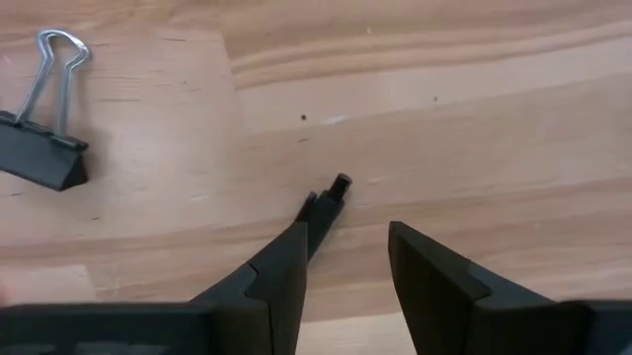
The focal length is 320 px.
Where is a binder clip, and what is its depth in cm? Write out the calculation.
Location: (41, 148)
Edges: (43, 185), (46, 29)
Apparent span = √((46 - 43)² + (185 - 29)²) = 156 px
True span ≈ 5.6 cm
Distance = focal length · true span / apparent span = 320 · 5.6 / 156 = 11.5 cm
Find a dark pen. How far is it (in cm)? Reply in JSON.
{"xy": [324, 205], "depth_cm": 12.4}
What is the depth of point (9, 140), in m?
0.116
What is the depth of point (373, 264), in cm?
13.6
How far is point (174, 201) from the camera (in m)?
0.131
